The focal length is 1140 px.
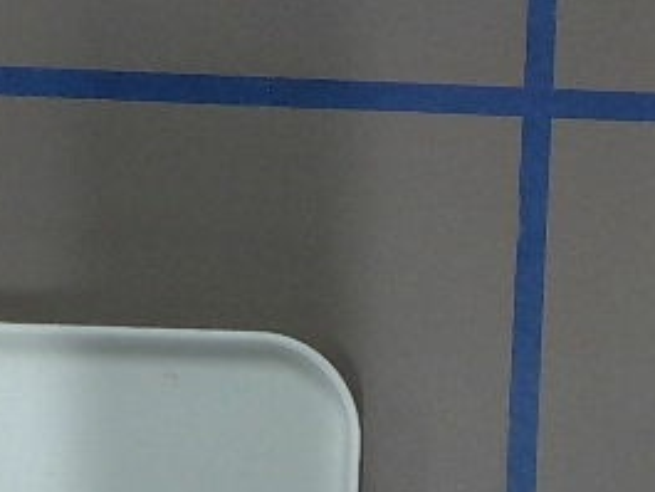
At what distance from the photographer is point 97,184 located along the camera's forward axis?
0.400m

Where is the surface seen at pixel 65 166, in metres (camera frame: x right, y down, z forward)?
(-0.089, -0.028, 0.400)

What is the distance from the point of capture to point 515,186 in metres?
0.385

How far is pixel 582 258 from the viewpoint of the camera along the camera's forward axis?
0.385 m

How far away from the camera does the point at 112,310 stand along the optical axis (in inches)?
15.85

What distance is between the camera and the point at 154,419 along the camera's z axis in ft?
1.321

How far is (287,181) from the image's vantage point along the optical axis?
0.393 m

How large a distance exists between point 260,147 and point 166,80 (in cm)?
3.9

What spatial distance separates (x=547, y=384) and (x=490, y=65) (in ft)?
0.362

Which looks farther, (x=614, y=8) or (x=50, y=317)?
(x=50, y=317)

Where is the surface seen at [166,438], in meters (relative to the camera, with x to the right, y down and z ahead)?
(-0.053, 0.064, 0.403)

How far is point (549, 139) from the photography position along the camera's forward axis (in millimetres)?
382

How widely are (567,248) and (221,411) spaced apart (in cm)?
12.9

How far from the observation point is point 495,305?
38.9 cm

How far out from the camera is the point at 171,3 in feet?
1.285

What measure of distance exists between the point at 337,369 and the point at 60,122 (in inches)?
4.97

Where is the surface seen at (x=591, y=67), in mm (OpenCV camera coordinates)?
(90, -60, 378)

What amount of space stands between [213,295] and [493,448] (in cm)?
10.8

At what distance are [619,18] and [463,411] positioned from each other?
14.4 centimetres
